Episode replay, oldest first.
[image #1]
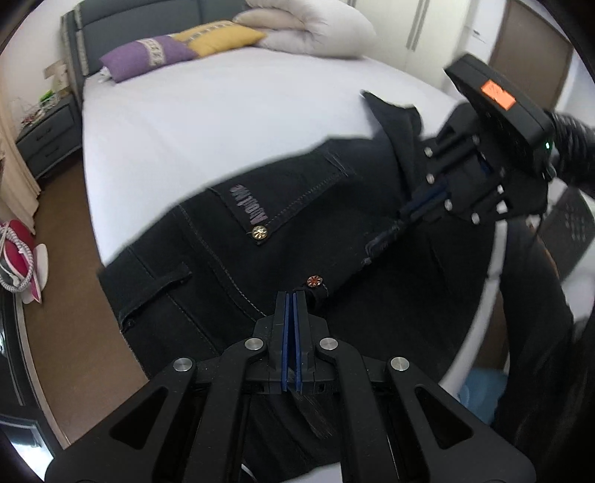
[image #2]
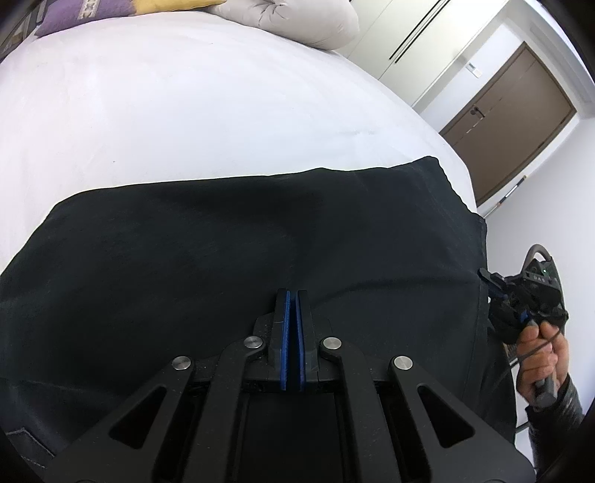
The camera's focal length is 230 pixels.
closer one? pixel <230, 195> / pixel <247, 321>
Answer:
Pixel <247, 321>
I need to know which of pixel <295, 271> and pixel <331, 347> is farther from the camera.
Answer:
Pixel <295, 271>
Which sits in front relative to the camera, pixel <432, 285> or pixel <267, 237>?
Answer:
Pixel <267, 237>
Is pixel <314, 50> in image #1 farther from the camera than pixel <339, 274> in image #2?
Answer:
Yes
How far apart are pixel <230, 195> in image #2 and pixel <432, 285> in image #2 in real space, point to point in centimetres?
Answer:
About 18.0 centimeters
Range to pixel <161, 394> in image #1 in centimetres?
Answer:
About 5.1 centimeters
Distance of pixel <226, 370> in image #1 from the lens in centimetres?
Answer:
About 6.2 centimeters
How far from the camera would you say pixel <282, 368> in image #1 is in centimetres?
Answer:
About 6.9 centimeters
